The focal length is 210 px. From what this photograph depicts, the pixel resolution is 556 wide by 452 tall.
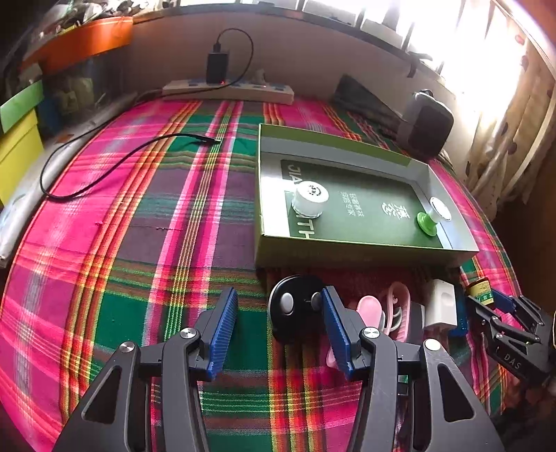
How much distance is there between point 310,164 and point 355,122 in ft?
0.83

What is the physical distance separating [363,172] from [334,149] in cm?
4.7

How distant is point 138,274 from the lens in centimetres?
12.0

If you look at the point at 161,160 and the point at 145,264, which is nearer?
the point at 145,264

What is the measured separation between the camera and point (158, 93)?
311 mm

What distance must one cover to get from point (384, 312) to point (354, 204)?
0.11 metres

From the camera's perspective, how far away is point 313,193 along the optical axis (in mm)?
165

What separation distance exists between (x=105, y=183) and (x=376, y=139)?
0.42m

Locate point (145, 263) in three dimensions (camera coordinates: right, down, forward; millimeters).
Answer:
(-91, 18, 126)

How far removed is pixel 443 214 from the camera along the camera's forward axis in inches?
6.96

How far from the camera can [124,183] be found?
16.5cm

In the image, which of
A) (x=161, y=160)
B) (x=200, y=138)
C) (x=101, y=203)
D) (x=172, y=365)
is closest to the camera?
(x=172, y=365)

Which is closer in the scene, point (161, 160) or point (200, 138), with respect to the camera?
point (161, 160)

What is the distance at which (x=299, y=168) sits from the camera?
0.709 ft

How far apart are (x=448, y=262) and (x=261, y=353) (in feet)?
0.63

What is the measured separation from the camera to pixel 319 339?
0.12 metres

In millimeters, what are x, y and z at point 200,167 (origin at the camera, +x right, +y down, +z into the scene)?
(-76, -68, 194)

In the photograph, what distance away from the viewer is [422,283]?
0.521 feet

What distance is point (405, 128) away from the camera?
32.3 centimetres

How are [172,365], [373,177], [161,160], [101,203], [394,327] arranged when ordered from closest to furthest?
[172,365] → [394,327] → [101,203] → [161,160] → [373,177]

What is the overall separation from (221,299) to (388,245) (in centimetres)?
10.6

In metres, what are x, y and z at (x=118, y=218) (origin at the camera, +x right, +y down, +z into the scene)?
(-0.132, -0.015, 0.141)

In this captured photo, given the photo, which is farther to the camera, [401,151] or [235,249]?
[401,151]
